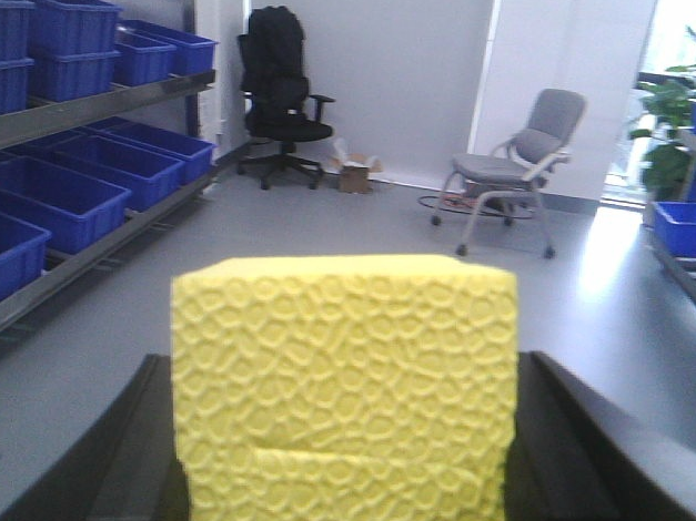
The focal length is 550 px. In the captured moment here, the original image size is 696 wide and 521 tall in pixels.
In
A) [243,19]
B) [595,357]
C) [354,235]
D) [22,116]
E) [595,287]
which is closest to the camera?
[22,116]

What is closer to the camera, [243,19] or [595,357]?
[595,357]

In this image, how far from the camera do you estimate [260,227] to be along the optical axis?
3034mm

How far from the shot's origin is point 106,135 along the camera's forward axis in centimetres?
276.0

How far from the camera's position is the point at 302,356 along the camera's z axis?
0.274ft

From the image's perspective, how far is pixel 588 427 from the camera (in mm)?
82

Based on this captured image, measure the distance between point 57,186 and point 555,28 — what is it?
10.158 ft

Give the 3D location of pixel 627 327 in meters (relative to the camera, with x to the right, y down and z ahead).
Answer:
(1.191, 0.285, 2.378)

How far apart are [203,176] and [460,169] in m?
1.42

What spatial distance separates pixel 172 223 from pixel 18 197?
3.424ft

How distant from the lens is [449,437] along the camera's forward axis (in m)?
0.09

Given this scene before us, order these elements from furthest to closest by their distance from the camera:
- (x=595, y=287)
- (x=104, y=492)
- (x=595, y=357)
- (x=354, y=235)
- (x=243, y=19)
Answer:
(x=243, y=19), (x=354, y=235), (x=595, y=287), (x=595, y=357), (x=104, y=492)

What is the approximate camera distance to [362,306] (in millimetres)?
83

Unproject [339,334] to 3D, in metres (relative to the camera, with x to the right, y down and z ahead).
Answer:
(-0.001, 0.011, 0.083)

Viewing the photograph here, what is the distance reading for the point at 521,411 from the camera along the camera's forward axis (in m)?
0.09

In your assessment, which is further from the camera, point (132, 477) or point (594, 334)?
point (594, 334)

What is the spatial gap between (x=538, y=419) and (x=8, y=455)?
1678mm

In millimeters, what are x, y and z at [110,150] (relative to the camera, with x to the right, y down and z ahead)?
(-1182, -552, 2728)

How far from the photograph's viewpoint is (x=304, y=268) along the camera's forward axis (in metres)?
0.08

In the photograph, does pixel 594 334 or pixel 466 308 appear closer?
pixel 466 308

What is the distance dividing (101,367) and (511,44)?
318.2cm

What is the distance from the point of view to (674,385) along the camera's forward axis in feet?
6.60

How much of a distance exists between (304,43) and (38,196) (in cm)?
227.3
